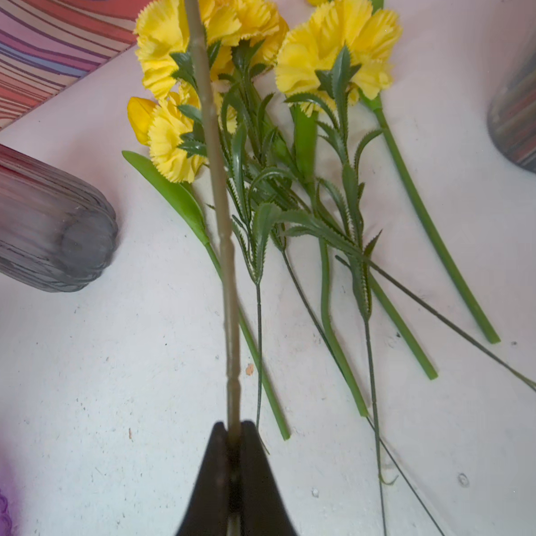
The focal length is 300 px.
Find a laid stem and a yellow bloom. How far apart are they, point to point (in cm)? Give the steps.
Laid stem: at (376, 105), depth ~ 22.2 cm
Yellow bloom: at (140, 106), depth ~ 28.9 cm
Difference in the image plane ~ 19.7 cm
Depth difference = 28.9 - 22.2 = 6.7 cm
Straight-line distance = sqrt(difference in the image plane**2 + depth difference**2) = sqrt(19.7**2 + 6.7**2) = 20.8 cm
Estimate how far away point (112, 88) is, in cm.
37.5
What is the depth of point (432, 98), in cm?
21.6
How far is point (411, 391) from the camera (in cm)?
17.6
